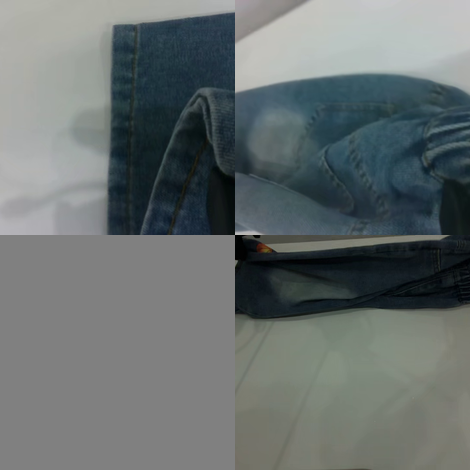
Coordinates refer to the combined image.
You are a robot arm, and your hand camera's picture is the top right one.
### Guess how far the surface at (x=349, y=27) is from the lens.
33.6 centimeters.

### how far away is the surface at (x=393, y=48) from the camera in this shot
28.8 centimeters.

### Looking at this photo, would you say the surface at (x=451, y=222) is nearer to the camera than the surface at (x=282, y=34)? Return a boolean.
True

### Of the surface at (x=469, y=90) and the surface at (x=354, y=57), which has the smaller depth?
The surface at (x=469, y=90).

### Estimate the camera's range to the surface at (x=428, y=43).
26.1 centimeters.

